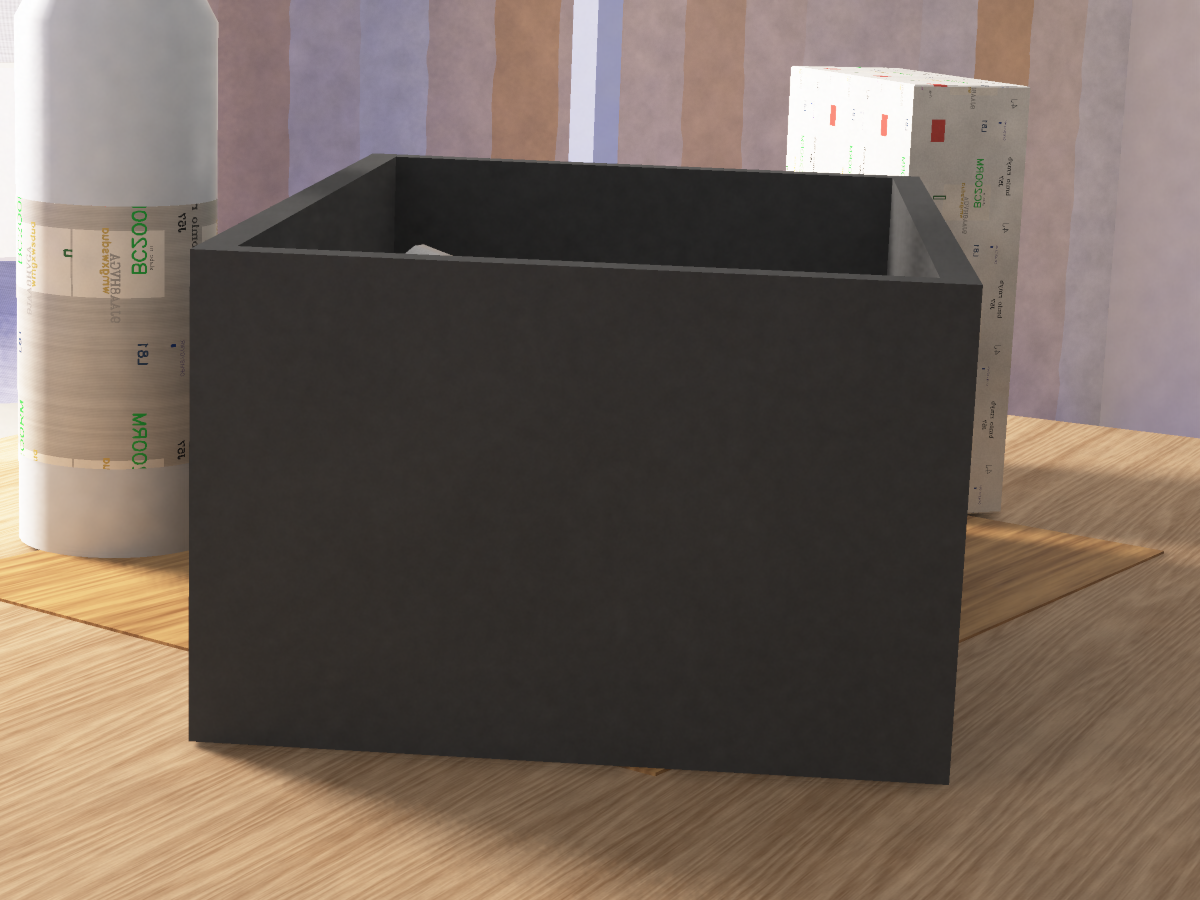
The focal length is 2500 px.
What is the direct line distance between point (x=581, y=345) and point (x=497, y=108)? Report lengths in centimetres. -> about 395.7 cm
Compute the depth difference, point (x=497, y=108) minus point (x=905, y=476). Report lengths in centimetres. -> about 390.4 cm
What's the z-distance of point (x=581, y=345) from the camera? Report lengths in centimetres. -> about 82.3 cm
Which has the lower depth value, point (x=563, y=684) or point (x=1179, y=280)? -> point (x=563, y=684)
